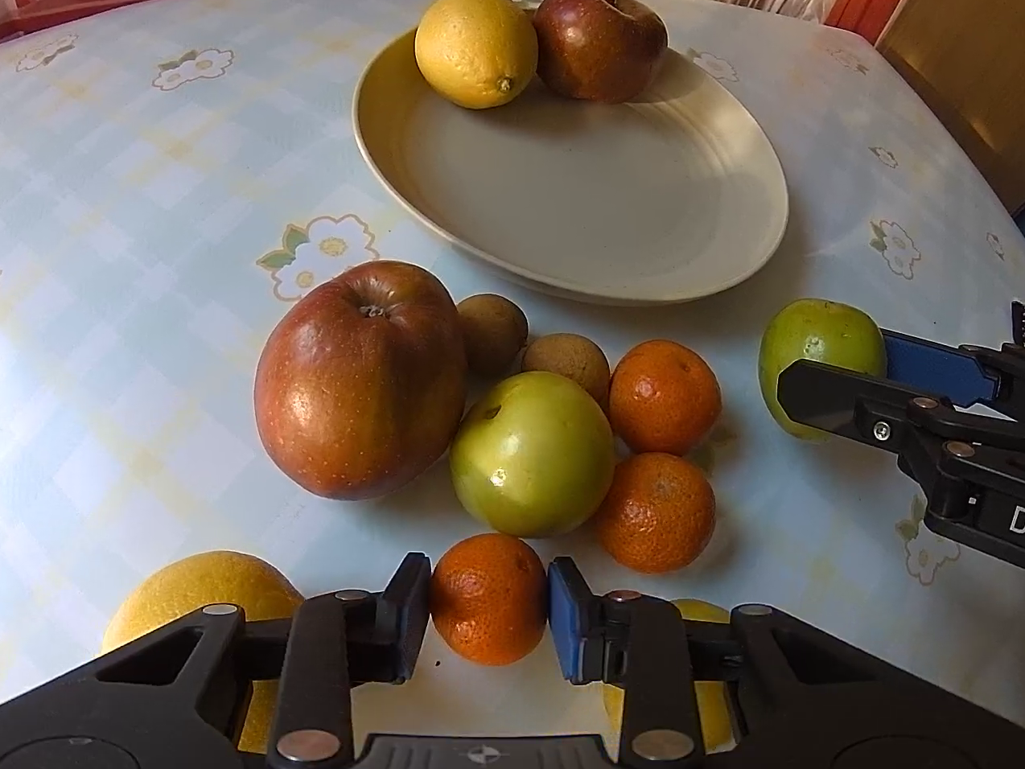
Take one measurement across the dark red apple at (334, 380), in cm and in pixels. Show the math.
Real size ≈ 5.3 cm
Edges: (255, 380), (466, 380)
Size in the image = 466 - 255 = 211 px
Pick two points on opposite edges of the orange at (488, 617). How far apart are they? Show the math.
Real size ≈ 3.1 cm
Edges: (488, 533), (488, 664)
Size in the image = 664 - 533 = 131 px
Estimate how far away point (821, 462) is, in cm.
19.7
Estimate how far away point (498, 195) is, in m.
0.220
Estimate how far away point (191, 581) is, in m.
0.119
